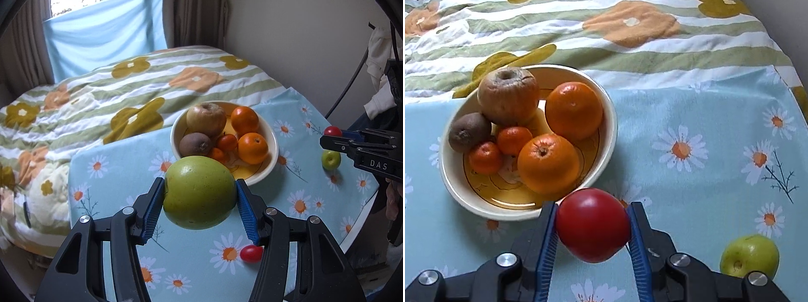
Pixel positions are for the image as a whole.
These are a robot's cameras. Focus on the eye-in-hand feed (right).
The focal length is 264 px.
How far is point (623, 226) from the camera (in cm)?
10.2
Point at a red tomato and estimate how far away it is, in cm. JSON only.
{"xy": [592, 230], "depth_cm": 9.8}
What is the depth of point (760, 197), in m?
0.24
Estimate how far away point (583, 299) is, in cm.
20.5
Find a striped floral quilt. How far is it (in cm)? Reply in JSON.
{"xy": [546, 22], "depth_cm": 77.8}
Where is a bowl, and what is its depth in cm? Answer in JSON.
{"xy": [608, 135], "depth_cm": 26.2}
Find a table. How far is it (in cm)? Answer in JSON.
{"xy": [717, 126], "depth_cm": 29.3}
